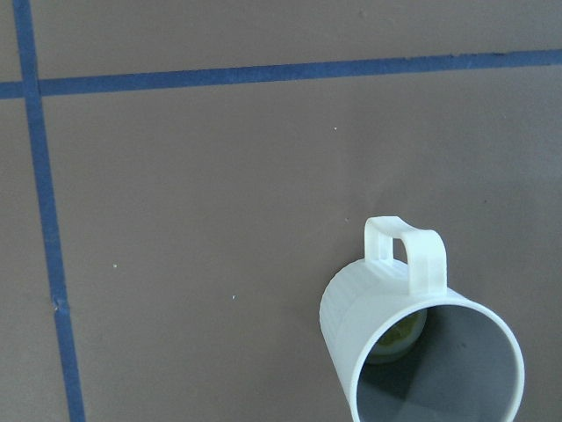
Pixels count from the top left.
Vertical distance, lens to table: 0.263 metres.
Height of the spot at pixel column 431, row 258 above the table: 0.082 metres.
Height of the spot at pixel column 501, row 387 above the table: 0.081 metres.
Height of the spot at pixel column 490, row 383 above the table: 0.075 metres.
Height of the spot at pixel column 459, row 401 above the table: 0.065 metres.
